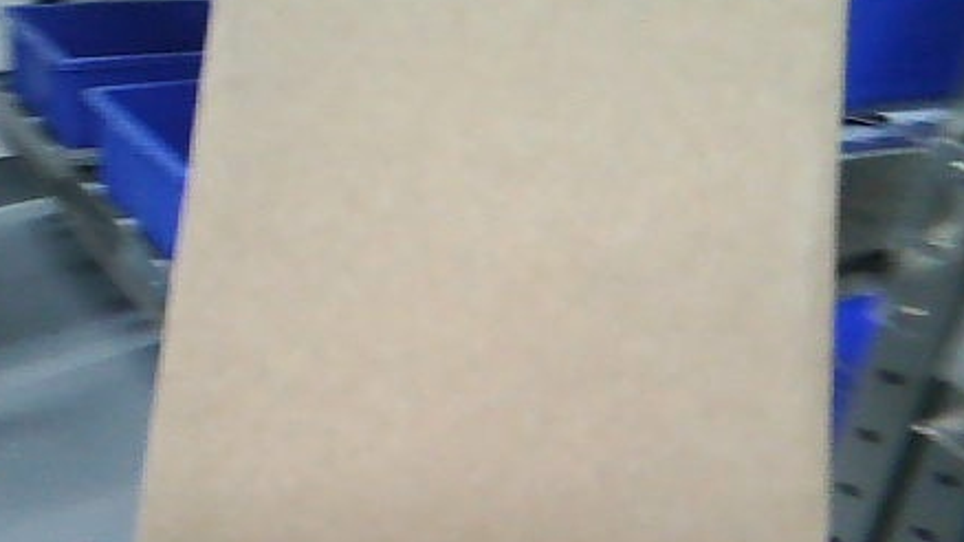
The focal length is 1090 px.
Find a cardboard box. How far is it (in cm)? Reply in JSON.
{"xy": [498, 335], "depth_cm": 8.0}
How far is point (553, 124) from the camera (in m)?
0.082
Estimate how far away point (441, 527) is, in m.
0.078
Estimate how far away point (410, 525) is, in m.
0.077
